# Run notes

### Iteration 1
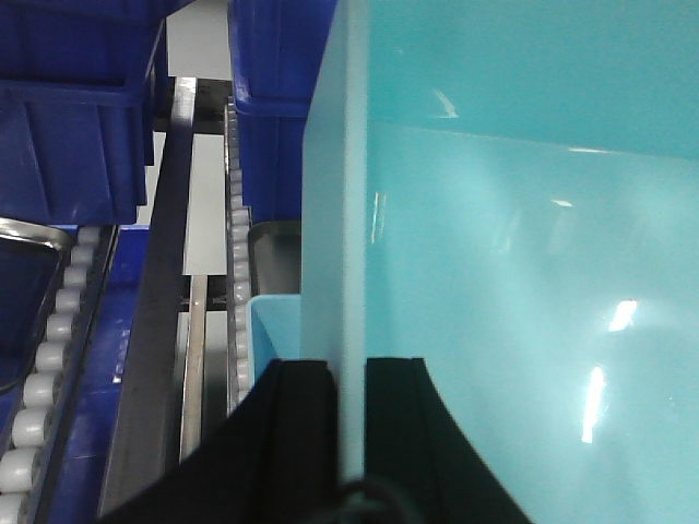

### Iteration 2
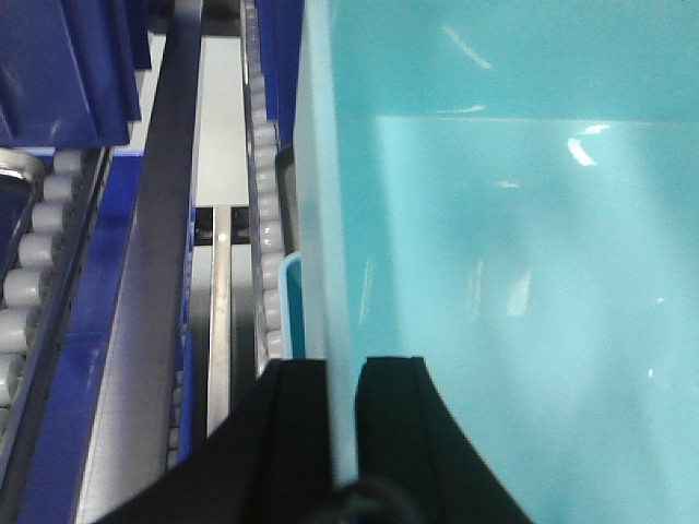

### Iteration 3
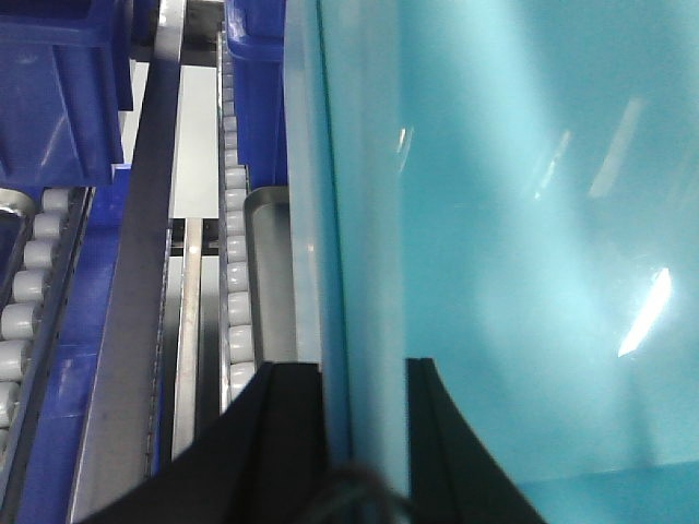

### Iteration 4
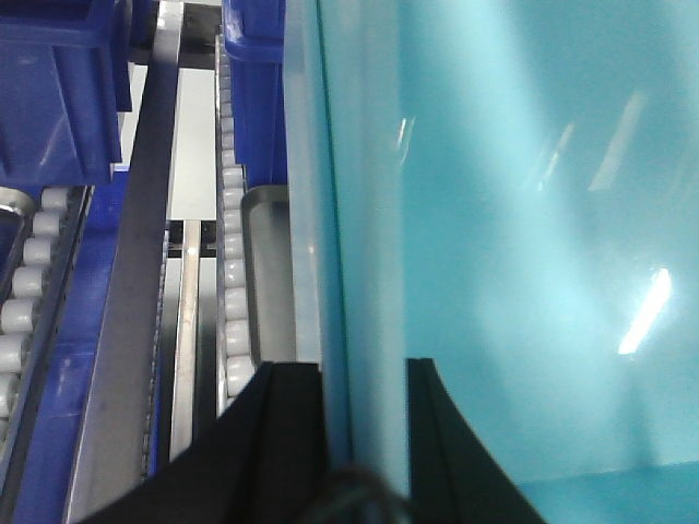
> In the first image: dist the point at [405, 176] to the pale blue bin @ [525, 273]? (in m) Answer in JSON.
{"result_m": 0.064}
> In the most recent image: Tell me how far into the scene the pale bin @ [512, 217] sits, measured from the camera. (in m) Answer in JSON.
{"result_m": 0.226}
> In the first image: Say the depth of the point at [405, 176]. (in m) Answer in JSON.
{"result_m": 0.235}
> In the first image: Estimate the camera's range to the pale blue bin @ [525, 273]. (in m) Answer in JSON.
{"result_m": 0.223}
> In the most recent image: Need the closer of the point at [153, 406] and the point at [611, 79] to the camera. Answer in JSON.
{"result": "point at [611, 79]"}
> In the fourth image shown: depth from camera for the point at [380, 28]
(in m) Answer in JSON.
{"result_m": 0.088}
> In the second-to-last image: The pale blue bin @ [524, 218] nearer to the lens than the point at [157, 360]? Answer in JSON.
{"result": true}
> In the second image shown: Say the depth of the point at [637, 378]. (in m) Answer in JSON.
{"result_m": 0.211}
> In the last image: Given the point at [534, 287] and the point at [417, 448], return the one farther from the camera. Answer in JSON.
{"result": "point at [534, 287]"}
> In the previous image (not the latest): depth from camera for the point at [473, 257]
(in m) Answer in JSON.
{"result_m": 0.235}
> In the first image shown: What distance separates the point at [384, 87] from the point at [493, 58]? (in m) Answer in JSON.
{"result_m": 0.045}
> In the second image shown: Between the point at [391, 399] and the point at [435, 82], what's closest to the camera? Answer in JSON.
{"result": "point at [391, 399]"}
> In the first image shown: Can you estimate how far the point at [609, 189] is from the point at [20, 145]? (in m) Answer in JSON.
{"result_m": 0.586}
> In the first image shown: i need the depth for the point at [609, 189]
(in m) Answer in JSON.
{"result_m": 0.242}
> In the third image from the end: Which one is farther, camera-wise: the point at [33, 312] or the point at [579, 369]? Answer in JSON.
{"result": "point at [33, 312]"}
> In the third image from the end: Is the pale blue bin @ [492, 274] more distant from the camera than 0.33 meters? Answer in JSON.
{"result": false}
